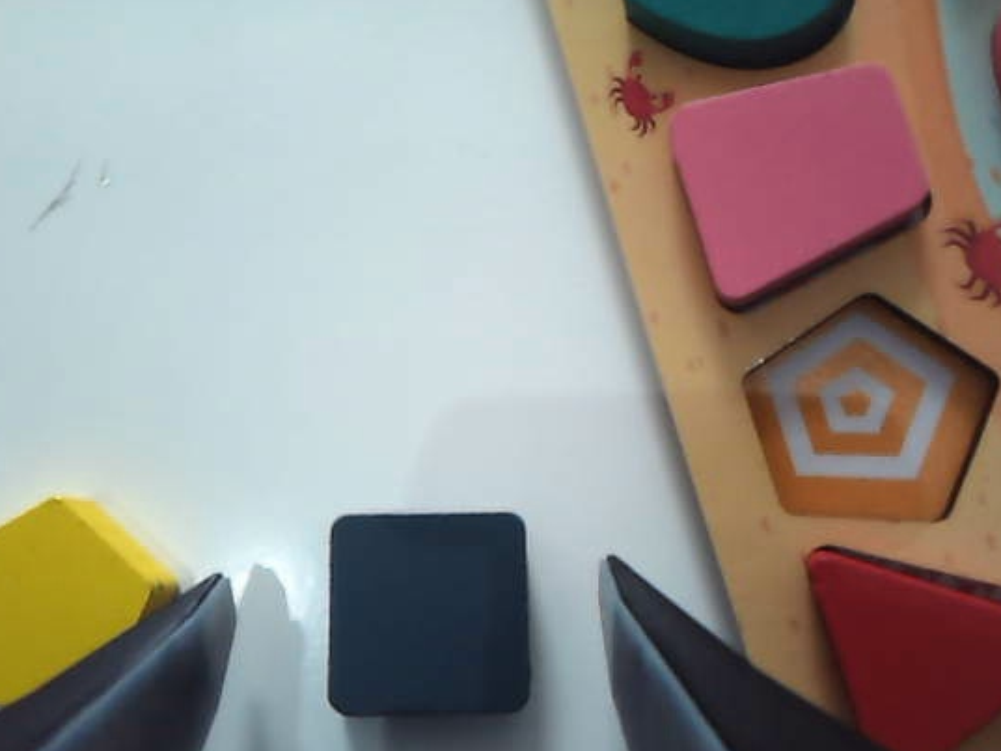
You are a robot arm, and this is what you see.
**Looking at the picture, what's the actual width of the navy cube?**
3.2 centimetres

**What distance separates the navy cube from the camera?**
13.4 centimetres

